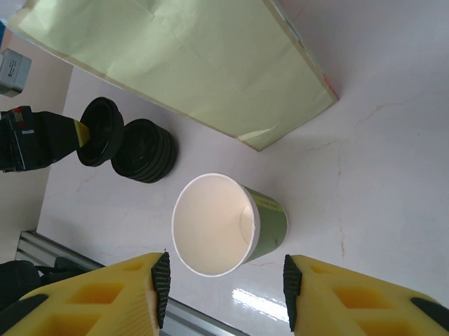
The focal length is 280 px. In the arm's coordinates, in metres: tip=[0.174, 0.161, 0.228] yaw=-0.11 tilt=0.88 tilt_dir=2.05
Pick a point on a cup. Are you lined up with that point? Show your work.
Cup: pixel (217, 224)
Going straight down, the gripper lands at: (348, 244)
Error right in the picture ≈ -0.125 m
Error up in the picture ≈ 0.018 m
Picture right, in the arm's axes = (cos(yaw), sin(yaw)) = (cos(-0.11), sin(-0.11)) = (0.994, -0.110)
Picture up, in the arm's axes = (-sin(yaw), cos(yaw)) = (0.110, 0.994)
Move = error right × picture right + error up × picture up = -0.125 × (0.994, -0.110) + 0.018 × (0.110, 0.994) = (-0.122, 0.032) m
New position = tip + move = (0.174, 0.161) + (-0.122, 0.032) = (0.052, 0.193) m
Distance to move = √((-0.122)² + 0.032²) = 0.126 m
Lined up (within 0.02 m)? 0.126 ≥ 0.02, so no
